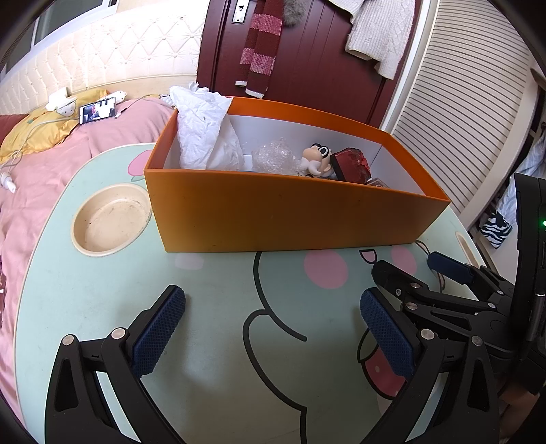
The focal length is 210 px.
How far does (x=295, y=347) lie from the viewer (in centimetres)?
10.4

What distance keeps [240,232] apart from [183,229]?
34 mm

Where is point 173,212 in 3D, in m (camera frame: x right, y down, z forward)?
(-0.052, -0.009, 0.103)

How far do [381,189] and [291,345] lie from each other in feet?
0.340

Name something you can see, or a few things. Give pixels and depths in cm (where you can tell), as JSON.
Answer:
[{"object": "clear plastic wad", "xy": [273, 157]}, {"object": "pink bed", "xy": [51, 171]}, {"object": "mint cartoon table", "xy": [212, 342], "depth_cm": 9.7}, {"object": "phone", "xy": [97, 111]}, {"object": "orange box", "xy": [290, 212], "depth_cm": 11.6}]

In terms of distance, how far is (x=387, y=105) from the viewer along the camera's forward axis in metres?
0.695

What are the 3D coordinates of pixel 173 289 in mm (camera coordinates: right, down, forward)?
(-50, 31, 96)

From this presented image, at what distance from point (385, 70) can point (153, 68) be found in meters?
0.864

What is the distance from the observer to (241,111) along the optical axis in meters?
0.177

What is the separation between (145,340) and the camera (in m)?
0.062

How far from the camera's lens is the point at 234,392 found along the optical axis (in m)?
0.081

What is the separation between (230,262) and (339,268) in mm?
79

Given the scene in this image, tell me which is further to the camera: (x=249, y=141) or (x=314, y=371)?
(x=249, y=141)

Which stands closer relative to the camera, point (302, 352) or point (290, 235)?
point (302, 352)

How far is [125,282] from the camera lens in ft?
0.345

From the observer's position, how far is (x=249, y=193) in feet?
0.329

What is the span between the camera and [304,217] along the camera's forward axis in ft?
0.400

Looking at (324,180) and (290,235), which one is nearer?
(324,180)
